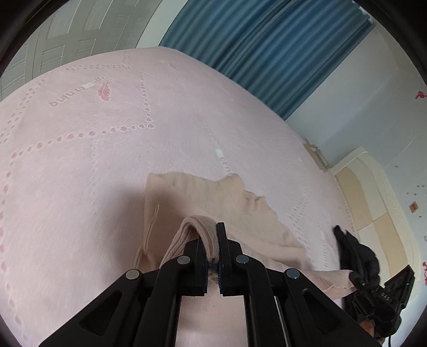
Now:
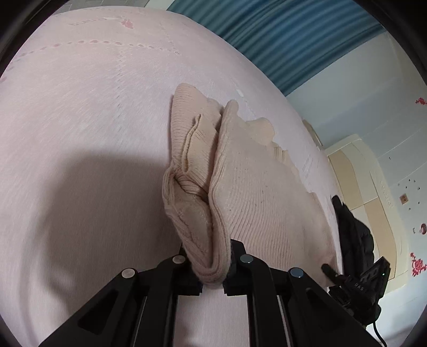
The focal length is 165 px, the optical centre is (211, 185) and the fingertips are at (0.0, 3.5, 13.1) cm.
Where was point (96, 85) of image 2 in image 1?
[77, 203]
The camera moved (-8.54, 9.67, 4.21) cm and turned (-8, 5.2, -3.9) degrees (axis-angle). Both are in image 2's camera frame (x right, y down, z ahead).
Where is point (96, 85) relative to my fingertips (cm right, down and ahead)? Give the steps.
Match in image 1: (77, 203)
Lens distortion: too large to triangulate
Estimated depth ≈ 12.2 cm
Right of the camera ≈ -12.6 cm
Down from the camera ≈ -10.9 cm
Offset = (right, down, depth) - fingertips = (-12.6, -10.9, 12.2) - (0.0, 3.5, 13.1) = (-12.6, -14.4, -0.9) cm
Would the fingertips close on that exact spot? no
